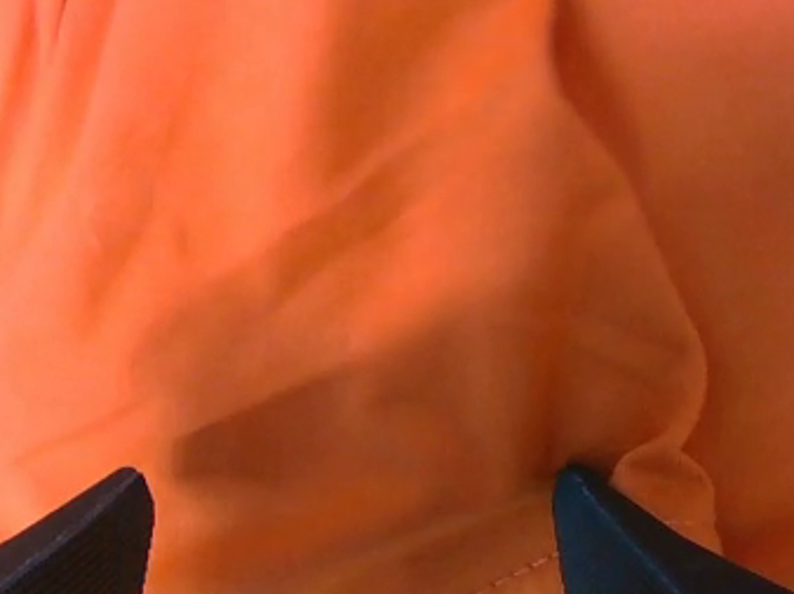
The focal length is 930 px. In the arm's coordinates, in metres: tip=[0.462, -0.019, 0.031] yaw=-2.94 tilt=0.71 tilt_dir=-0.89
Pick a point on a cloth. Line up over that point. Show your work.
Cloth: pixel (355, 163)
Spot straight below the gripper: (347, 488)
Error right in the image ≈ 0.001 m
Error up in the image ≈ 0.051 m
Image right, in the arm's axes = (cos(yaw), sin(yaw)) = (cos(-2.94), sin(-2.94)) = (-0.980, -0.200)
Image up, in the arm's axes = (-sin(yaw), cos(yaw)) = (0.200, -0.980)
Move = error right × image right + error up × image up = 0.001 × (-0.980, -0.200) + 0.051 × (0.200, -0.980) = (0.009, -0.050) m
Goal = tip + move = (0.462, -0.019) + (0.009, -0.050) = (0.471, -0.069) m
Length of the move = √(0.009² + (-0.050)²) = 0.051 m
Lined up already (within 0.02 m)? 0.051 ≥ 0.02, so no
